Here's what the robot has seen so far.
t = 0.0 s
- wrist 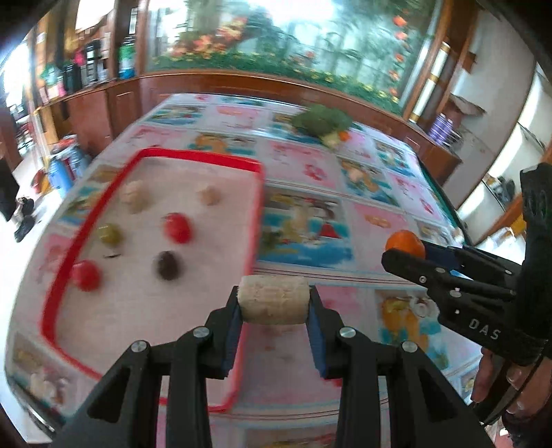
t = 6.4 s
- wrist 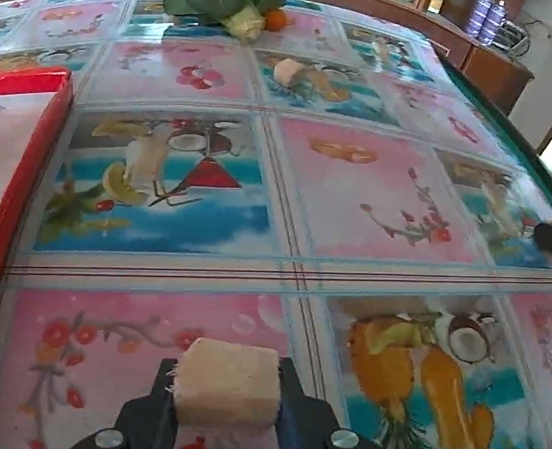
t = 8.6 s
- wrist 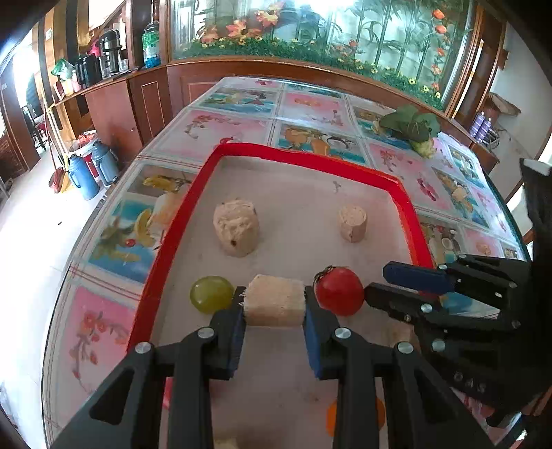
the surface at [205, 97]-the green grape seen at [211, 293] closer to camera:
The green grape seen at [211, 293].
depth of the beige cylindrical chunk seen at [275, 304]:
9.8 centimeters.
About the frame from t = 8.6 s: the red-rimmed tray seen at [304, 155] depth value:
19.4 centimeters.
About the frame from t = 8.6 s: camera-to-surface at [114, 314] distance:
11.4 centimeters.
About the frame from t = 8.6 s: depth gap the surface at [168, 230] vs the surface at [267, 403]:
3.1 centimeters.
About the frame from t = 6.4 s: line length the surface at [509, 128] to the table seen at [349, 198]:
36.4 centimeters.
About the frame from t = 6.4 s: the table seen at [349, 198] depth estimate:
22.3 centimeters.
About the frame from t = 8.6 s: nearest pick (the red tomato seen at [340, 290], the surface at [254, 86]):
The red tomato seen at [340, 290].
